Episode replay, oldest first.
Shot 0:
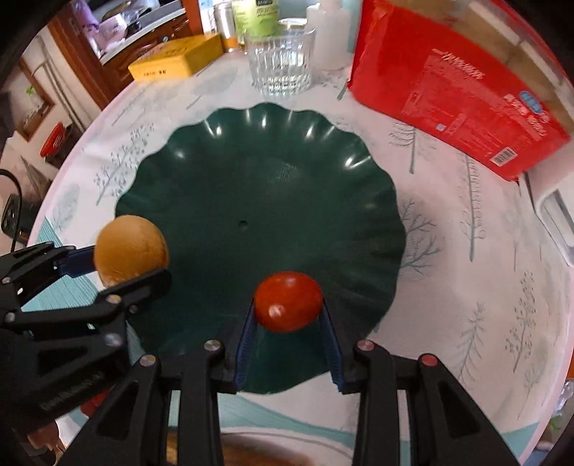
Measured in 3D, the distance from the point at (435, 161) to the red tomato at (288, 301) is twenty-three centimetres.
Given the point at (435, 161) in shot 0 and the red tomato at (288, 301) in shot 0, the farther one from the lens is the point at (435, 161) in shot 0.
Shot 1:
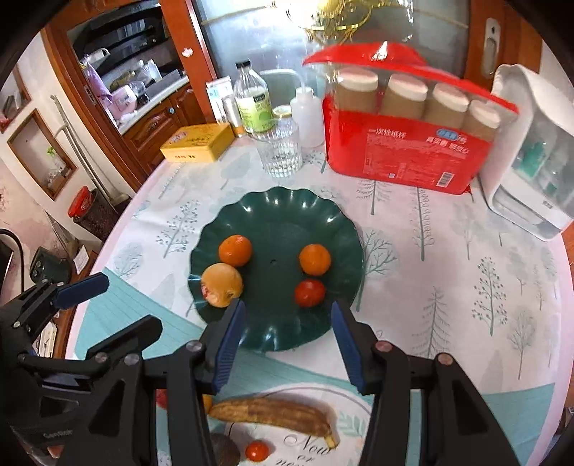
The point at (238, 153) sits forty-six centimetres from the camera.
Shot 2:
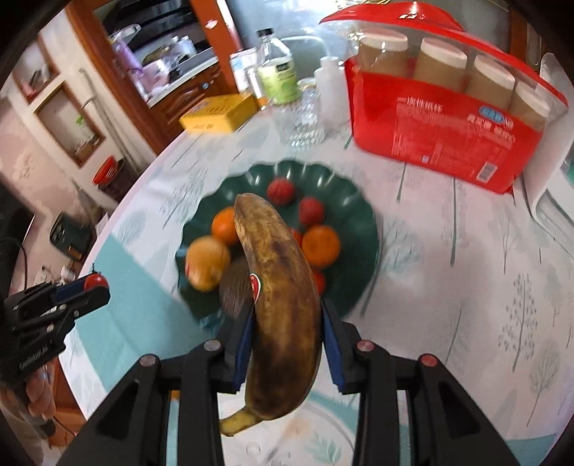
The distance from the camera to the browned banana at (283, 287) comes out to ten centimetres.
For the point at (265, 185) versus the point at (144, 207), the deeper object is the point at (144, 207).
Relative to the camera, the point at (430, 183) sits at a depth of twenty-six centimetres.
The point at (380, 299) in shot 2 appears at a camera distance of twenty-one centimetres.
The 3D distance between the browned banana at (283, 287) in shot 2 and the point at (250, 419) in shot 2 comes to eight centimetres.
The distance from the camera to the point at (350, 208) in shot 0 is sixteen centimetres.
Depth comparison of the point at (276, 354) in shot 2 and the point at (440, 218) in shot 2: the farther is the point at (440, 218) in shot 2.
